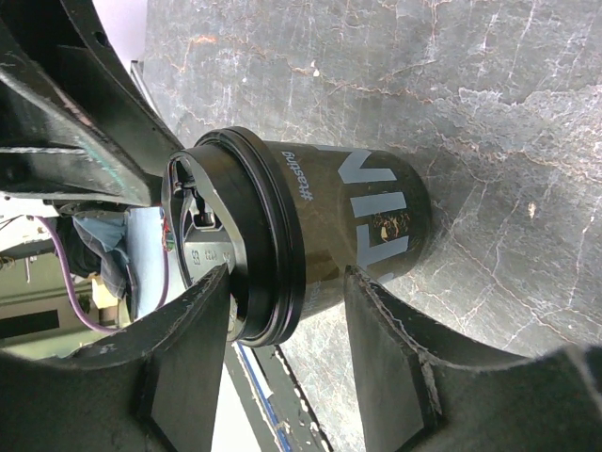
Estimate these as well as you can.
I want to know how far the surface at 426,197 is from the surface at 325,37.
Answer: 5in
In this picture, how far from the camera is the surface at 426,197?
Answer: 8in
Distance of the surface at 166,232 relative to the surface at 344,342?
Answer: 15in
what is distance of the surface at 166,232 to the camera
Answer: 23in
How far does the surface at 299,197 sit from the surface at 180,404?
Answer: 3in
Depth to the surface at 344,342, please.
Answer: 11in
